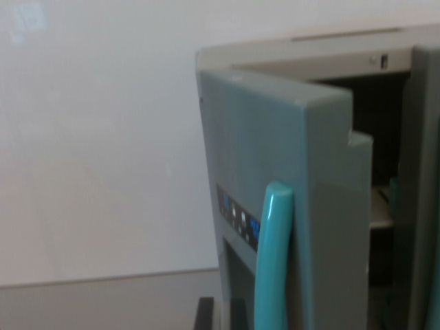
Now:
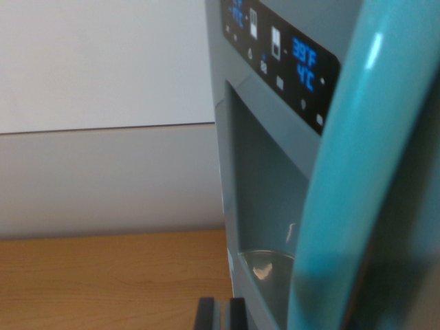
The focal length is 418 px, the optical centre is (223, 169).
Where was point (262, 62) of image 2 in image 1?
[239, 228]
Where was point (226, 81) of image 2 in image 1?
[224, 239]
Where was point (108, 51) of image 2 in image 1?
[144, 219]
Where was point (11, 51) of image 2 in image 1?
[75, 221]
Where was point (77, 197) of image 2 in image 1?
out of view
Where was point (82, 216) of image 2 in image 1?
out of view
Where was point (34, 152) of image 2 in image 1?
[79, 299]
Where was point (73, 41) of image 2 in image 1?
[120, 213]
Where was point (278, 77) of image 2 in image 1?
[246, 235]
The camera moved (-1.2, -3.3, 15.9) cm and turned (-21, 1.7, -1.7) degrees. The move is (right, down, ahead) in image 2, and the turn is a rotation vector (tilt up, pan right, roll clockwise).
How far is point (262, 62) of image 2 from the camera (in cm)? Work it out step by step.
In image 1: (239, 228)
Lens distortion: small
Without the rotation = (239, 228) rotated by (21, -1.7, 1.7) degrees = (227, 73)
Shift in x = 227 − 262 = -35 px
Pixels from centre = 227 − 223 = 4 px
Depth = (focal length × move right − pixels from centre × move ahead) / shift = (418 × (-1.2) − 4 × 15.9) / (-35) = (-501.6 − 63.6) / (-35) = -565.2 / (-35) = 16.1 cm
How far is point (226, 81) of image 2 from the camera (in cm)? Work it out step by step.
In image 1: (224, 239)
Lens distortion: small
Without the rotation = (224, 239) rotated by (21, -1.7, 1.7) degrees = (212, 84)
Shift in x = 212 − 226 = -14 px
Pixels from centre = 212 − 223 = -11 px
Depth = (focal length × move right − pixels from centre × move ahead) / shift = (418 × (-1.2) − (-11) × 15.9) / (-14) = (-501.6 − (-174.9)) / (-14) = -326.7 / (-14) = 23.3 cm
